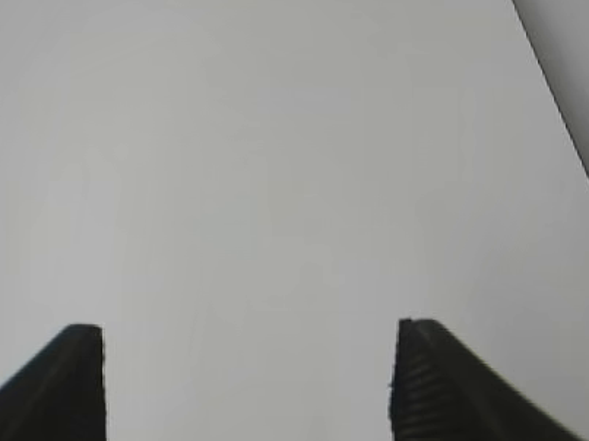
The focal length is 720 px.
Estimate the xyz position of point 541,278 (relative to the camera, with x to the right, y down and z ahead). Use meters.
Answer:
(0.152, 0.036, 0.453)

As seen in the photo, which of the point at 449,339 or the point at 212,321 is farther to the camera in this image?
the point at 212,321

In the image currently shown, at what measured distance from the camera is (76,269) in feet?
1.283

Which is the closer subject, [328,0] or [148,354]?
[148,354]

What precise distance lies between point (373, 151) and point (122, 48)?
0.189 meters

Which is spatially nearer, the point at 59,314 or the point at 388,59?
the point at 59,314

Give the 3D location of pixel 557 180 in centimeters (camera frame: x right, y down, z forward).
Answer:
(18.2, -2.8, 50.9)

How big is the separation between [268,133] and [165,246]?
4.57 inches

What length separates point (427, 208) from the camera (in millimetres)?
471

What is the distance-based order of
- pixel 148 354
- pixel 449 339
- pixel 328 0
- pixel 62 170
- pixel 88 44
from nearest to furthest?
pixel 449 339 → pixel 148 354 → pixel 62 170 → pixel 88 44 → pixel 328 0

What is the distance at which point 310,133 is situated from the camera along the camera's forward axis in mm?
490

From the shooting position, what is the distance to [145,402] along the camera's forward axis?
1.168ft

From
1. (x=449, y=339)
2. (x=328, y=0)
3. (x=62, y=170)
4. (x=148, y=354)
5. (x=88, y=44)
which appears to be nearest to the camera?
(x=449, y=339)

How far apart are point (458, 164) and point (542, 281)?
0.099 m

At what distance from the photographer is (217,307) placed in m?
0.397

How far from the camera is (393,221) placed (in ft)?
1.507

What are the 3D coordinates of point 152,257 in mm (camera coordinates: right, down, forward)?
(-81, 21, 406)

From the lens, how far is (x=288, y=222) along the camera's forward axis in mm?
442

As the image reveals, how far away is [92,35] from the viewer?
500 mm

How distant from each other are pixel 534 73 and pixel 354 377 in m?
0.317

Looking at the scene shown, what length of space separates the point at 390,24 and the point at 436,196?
17.4 cm

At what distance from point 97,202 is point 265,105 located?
0.463ft

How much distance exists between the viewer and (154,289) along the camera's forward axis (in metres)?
0.395
